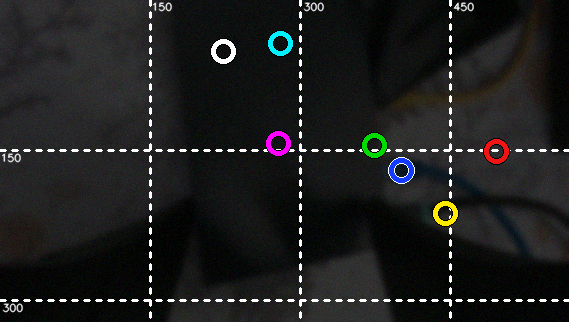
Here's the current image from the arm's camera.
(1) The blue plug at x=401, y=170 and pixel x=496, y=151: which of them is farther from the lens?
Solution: pixel x=496, y=151
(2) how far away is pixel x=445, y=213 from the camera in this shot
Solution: 19.7 centimetres
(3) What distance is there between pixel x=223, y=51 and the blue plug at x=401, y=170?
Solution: 11.8 centimetres
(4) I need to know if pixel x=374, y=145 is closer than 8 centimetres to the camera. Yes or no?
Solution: no
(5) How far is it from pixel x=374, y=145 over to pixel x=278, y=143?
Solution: 5.4 centimetres
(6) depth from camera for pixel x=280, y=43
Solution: 14.5 centimetres
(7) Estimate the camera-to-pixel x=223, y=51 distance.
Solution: 13.7 centimetres
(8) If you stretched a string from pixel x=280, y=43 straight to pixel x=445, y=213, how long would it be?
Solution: 15.6 centimetres
